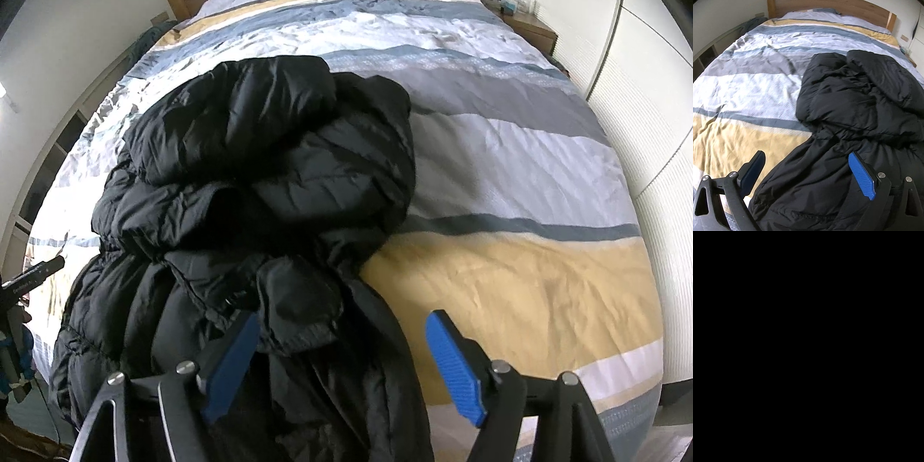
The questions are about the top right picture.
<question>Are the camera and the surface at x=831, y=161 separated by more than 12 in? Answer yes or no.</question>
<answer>no</answer>
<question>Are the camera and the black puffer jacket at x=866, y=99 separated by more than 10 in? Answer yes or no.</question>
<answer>no</answer>
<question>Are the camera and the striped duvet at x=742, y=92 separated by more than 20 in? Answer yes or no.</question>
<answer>no</answer>
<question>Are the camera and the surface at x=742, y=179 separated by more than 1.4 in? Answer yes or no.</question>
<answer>yes</answer>
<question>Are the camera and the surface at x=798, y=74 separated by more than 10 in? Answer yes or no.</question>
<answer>yes</answer>
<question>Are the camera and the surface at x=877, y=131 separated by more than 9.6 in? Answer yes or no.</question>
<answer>no</answer>
